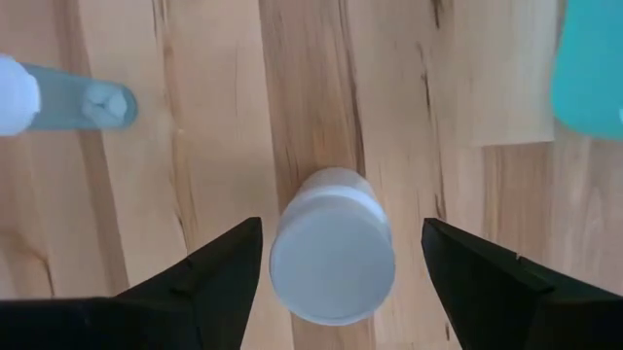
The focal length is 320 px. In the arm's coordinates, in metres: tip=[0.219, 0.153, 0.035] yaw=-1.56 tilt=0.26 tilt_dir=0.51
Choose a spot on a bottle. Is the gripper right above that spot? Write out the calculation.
Bottle: pixel (53, 100)
Where the gripper would land: (347, 228)
Error right in the picture ~ -0.102 m
Error up in the picture ~ 0.044 m
Picture right, in the arm's axes = (cos(yaw), sin(yaw)) = (cos(-1.56), sin(-1.56)) = (0.011, -1.000)
Picture up, in the arm's axes = (-sin(yaw), cos(yaw)) = (1.000, 0.011)
Move = error right * picture right + error up * picture up = -0.102 * (0.011, -1.000) + 0.044 * (1.000, 0.011) = (0.043, 0.102) m
New position = tip + move = (0.219, 0.153) + (0.043, 0.102) = (0.262, 0.255) m
Length of the move = sqrt(0.043**2 + 0.102**2) = 0.111 m
Lined up (within 0.02 m)? 0.111 >= 0.02, so no
